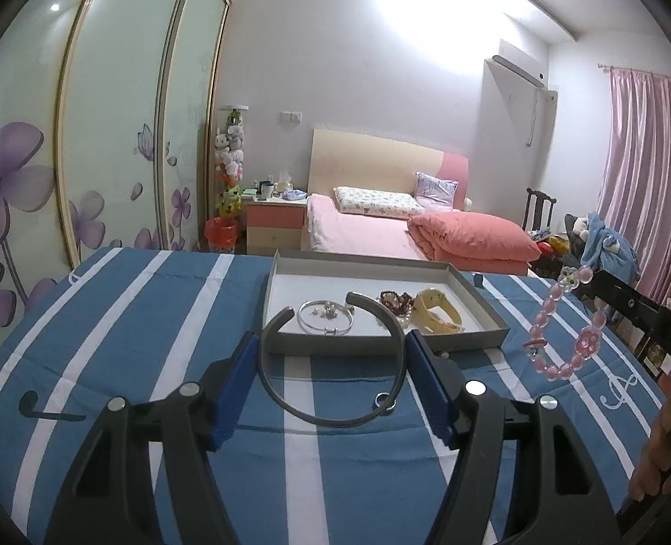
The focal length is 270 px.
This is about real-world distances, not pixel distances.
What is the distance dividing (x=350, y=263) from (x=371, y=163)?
1924mm

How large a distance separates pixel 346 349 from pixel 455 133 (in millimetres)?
2590

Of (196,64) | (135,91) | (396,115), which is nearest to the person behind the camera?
(135,91)

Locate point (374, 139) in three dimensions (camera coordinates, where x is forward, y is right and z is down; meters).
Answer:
(2.068, 0.334, -1.119)

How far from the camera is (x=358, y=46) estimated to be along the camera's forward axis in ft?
5.564

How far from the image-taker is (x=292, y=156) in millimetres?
2095

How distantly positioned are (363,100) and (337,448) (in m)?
2.384

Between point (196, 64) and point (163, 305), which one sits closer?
point (163, 305)

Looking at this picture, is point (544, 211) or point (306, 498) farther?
point (544, 211)

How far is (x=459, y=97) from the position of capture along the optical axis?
1.979 meters

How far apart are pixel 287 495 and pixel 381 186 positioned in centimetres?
230.7

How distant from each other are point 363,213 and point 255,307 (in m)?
1.631

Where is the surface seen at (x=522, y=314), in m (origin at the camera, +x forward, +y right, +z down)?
(0.417, 0.353, 0.081)

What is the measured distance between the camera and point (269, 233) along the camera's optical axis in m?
2.022

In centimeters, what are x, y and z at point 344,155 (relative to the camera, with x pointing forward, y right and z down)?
(208.9, 7.6, -96.8)

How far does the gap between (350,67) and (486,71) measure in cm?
145.3

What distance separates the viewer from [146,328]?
0.897 ft

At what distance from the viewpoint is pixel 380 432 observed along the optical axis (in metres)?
0.210

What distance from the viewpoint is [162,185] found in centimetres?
124.2

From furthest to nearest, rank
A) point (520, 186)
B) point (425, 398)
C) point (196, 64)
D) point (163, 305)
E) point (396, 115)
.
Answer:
point (520, 186), point (396, 115), point (196, 64), point (163, 305), point (425, 398)

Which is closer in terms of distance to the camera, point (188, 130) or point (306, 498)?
point (306, 498)

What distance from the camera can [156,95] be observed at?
0.970 metres

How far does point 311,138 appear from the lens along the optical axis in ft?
6.728
